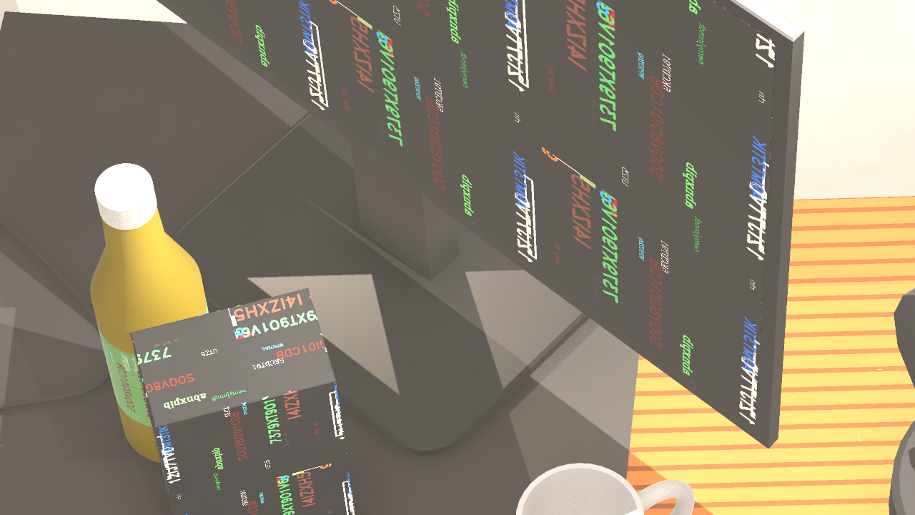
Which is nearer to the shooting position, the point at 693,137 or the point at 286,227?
the point at 693,137

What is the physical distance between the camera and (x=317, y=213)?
6.550ft

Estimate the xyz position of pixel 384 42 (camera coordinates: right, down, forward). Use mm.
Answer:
(-38, -112, 1771)

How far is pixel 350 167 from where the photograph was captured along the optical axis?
2.014 meters

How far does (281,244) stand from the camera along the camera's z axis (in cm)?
198.6

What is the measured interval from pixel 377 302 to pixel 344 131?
12.3 centimetres

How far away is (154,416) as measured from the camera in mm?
1739

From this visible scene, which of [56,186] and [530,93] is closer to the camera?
[530,93]

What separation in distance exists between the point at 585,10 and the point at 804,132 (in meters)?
0.820

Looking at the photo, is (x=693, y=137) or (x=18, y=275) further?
(x=18, y=275)

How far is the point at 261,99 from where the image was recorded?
2057 mm

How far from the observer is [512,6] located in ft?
5.387

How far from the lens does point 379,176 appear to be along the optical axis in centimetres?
191.8

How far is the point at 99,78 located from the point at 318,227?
18.3 cm

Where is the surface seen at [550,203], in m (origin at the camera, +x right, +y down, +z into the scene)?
(0.048, -0.028, 1.758)

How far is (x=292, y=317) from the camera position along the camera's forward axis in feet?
5.802

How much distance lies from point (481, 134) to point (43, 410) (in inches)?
13.48
